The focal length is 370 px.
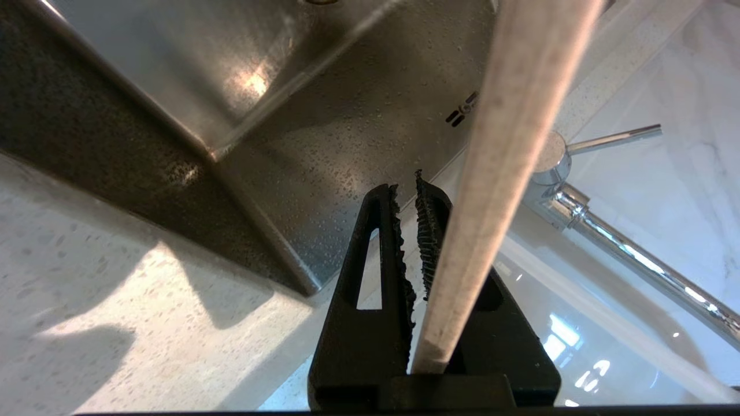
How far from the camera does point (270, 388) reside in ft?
1.287

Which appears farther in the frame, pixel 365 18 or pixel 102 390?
pixel 365 18

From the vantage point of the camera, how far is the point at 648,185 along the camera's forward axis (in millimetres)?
431

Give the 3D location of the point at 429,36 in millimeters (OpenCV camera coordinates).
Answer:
(72, -204, 431)

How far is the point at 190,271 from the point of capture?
0.583 ft

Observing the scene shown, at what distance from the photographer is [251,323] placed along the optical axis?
25.9 centimetres

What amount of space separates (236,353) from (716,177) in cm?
54.7

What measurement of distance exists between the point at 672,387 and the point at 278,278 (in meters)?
0.404

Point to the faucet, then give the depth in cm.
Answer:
[606,226], 36.6 cm

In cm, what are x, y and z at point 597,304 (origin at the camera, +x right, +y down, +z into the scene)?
(25.0, 10.3, 39.8)

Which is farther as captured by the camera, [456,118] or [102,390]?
[456,118]

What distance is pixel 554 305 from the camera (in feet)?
1.318

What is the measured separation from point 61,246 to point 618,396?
0.467 m

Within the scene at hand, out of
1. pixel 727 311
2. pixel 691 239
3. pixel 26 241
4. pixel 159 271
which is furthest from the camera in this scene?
pixel 691 239

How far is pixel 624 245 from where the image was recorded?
354mm

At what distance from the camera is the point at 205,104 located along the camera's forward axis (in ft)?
1.227

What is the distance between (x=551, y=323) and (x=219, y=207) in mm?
356

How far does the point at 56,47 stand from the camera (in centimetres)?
25.8
